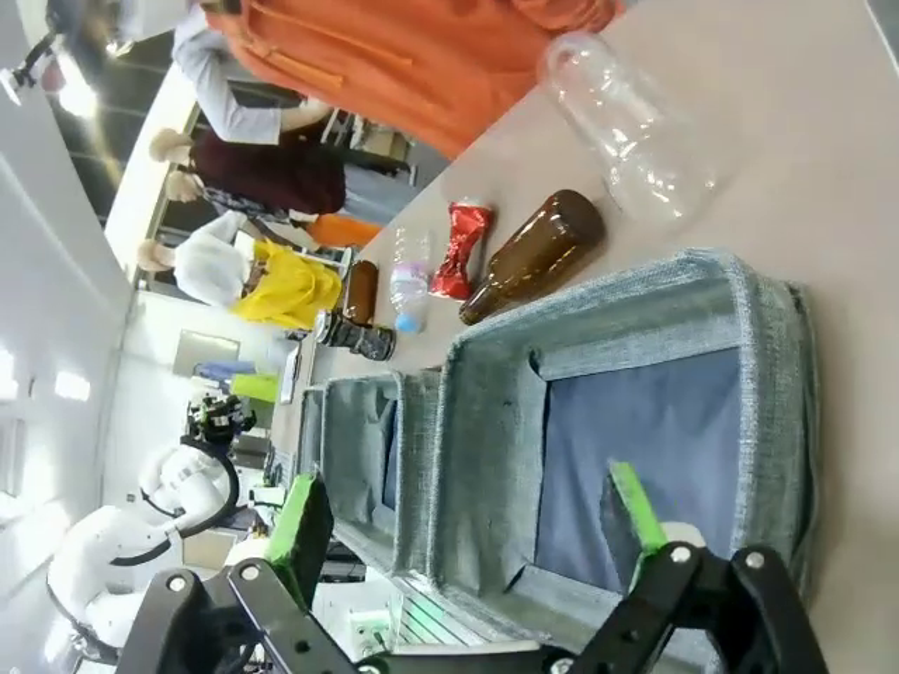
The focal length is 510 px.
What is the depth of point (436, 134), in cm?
76.1
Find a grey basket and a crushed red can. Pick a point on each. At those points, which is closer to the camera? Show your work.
Grey basket: at (697, 302), depth ≈ 27.3 cm
Crushed red can: at (469, 218), depth ≈ 58.6 cm
Comparison: 27.3 < 58.6
Closer to the camera: grey basket
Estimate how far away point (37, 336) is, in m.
2.74
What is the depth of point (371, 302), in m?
1.00
